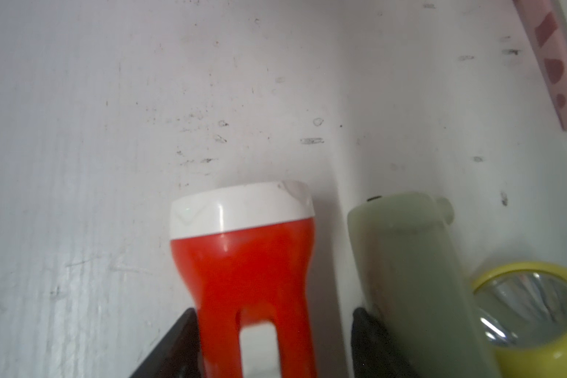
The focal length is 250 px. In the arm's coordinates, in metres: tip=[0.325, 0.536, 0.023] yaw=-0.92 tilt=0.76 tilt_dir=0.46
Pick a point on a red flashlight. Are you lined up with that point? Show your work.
Red flashlight: at (247, 268)
Where the gripper would land if it went straight down: (278, 321)
Offset right in the image: about -0.015 m
Offset up in the image: about 0.020 m
Image right, in the arm's axes = (cos(yaw), sin(yaw)) = (cos(-0.92), sin(-0.92)) = (0.606, -0.796)
Image up, in the arm's axes = (-sin(yaw), cos(yaw)) = (0.796, 0.606)
Move = offset right * image right + offset up * image up = -0.015 * (0.606, -0.796) + 0.020 * (0.796, 0.606) = (0.007, 0.024) m
Goal = tip + move = (0.325, 0.536) + (0.007, 0.024) = (0.332, 0.560) m
Length of the move = sqrt(0.007^2 + 0.024^2) = 0.025 m
Lined up (within 0.02 m)? 0.025 >= 0.02, so no
